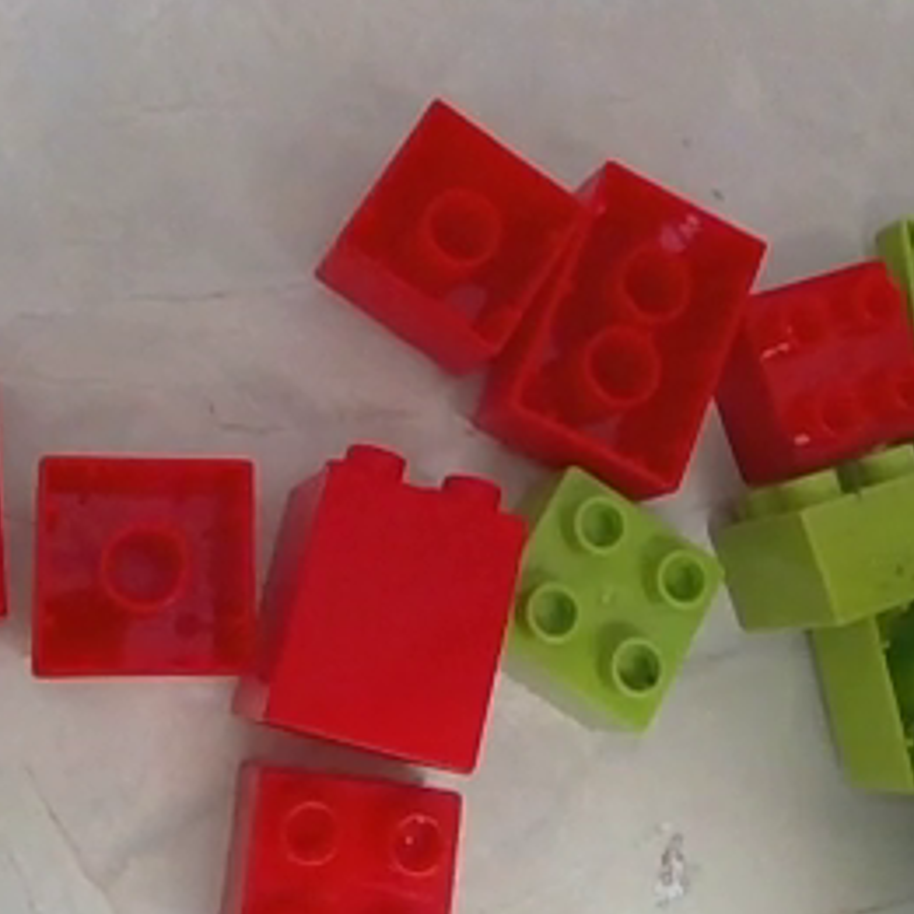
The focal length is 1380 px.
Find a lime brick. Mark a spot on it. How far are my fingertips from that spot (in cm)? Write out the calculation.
Where the fingertips would meet: pixel (373, 871), depth ≈ 9.3 cm
Lime brick: pixel (611, 600), depth ≈ 21.8 cm
Ahead = object depth - fingertip depth = 21.8 - 9.3 = 12.5 cm
Right of the fingertips ≈ 3.9 cm
Down from the fingertips ≈ 0.4 cm
Distance = √(ahead² + right² + down²) = √(12.5² + 3.9² + 0.4²) = 13.1 cm
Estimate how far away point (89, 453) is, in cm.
22.4
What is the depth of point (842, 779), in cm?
24.2
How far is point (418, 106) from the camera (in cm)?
25.2
